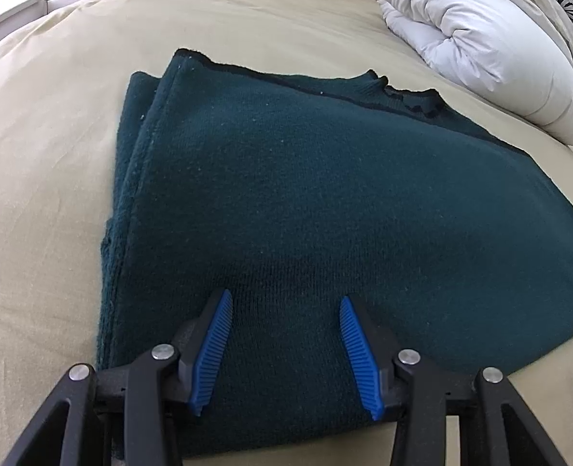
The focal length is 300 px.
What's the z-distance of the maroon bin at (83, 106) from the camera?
This photo doesn't show any maroon bin.

Is there a folded dark green garment in this image?
Yes.

